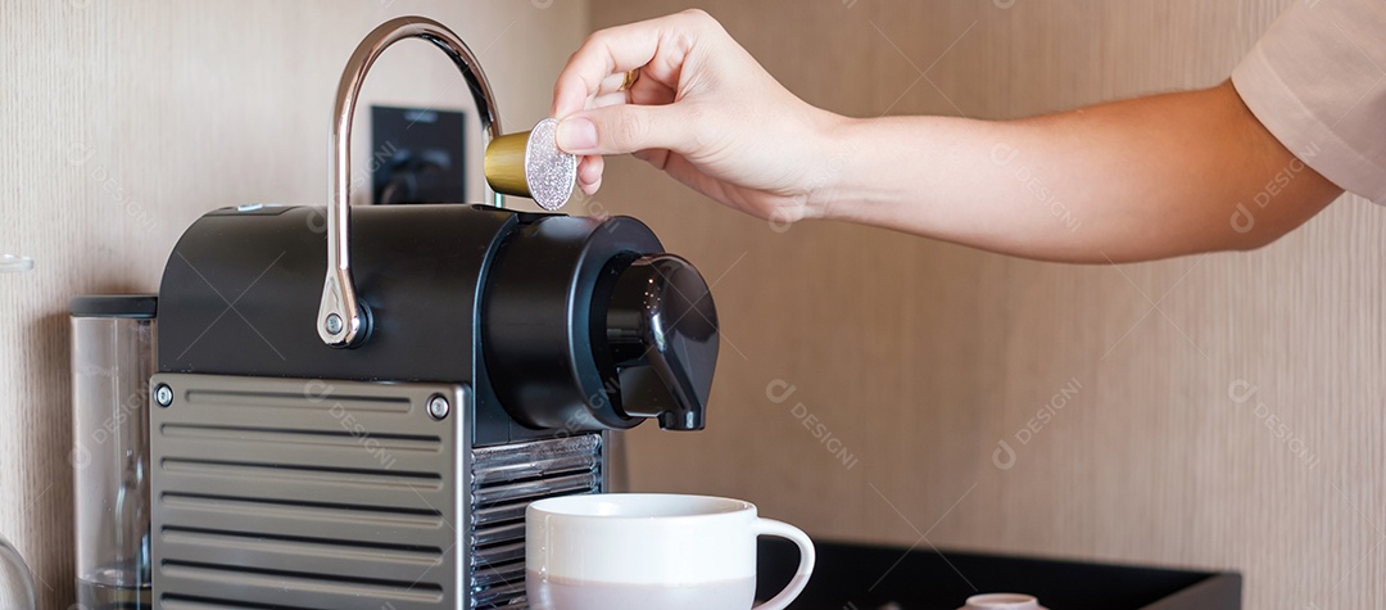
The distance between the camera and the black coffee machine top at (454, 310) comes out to 698 mm.
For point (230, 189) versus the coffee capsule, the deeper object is point (230, 189).
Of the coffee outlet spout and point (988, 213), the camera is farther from point (988, 213).
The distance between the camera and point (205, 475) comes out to 742 mm.
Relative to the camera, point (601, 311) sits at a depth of 698 mm.
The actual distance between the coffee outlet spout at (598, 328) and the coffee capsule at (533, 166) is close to 70 mm.
